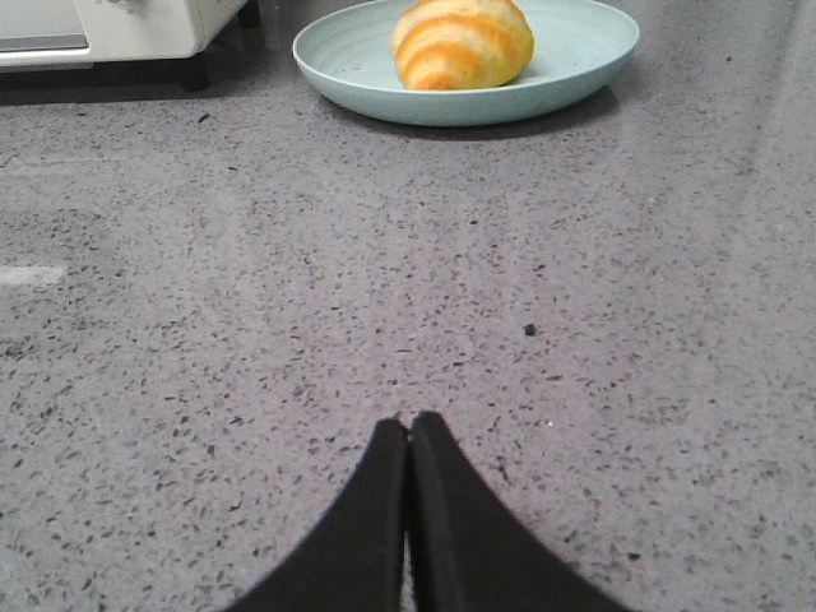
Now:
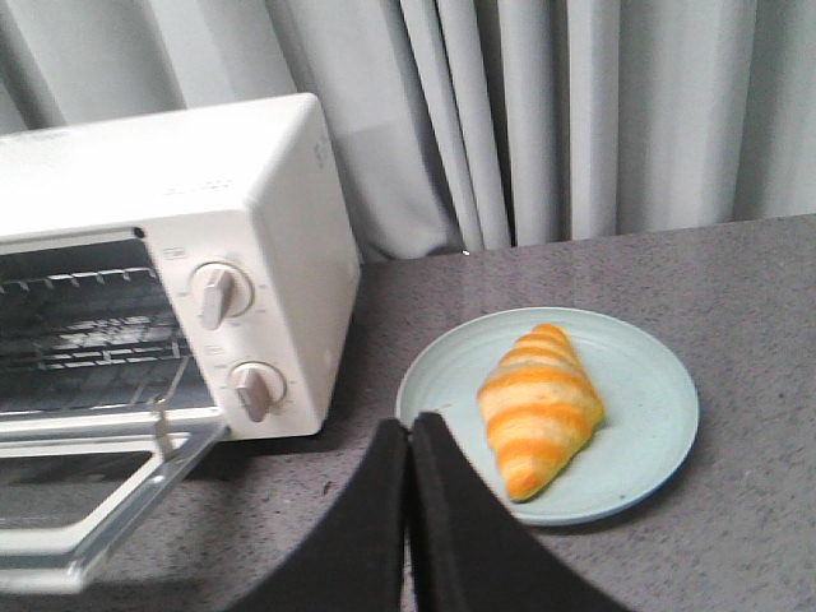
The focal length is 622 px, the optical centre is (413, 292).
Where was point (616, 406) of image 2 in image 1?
[548, 63]
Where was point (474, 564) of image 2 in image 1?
on the gripper
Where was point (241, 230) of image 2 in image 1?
out of view
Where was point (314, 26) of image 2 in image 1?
out of view
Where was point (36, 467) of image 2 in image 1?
out of view
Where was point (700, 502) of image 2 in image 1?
[631, 119]
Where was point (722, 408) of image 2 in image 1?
[664, 67]
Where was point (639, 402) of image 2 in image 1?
[574, 60]
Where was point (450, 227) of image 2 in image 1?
out of view
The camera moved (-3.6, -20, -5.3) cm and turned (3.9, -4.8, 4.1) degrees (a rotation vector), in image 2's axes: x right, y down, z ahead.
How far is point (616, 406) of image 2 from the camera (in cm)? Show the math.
Match in image 1: (548, 63)
Lens distortion: small
With the camera's turn undone = (548, 63) rotated by (-3.9, 4.8, -4.1) degrees = (585, 95)
Shift in y = 95 - 406 = -311 px
Pixels from centre = 95 - 292 = -197 px
Depth = (focal length * move down - pixels from centre * move ahead) / shift = (622 * (-20) - (-197) * (-5.3)) / (-311) = (-12440 - 1044.1) / (-311) = -13484.1 / (-311) = 43.4 cm
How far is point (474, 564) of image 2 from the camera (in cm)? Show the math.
Match in image 1: it moves with the camera, so can't triangulate
Depth by eye ≈ 6.8 cm
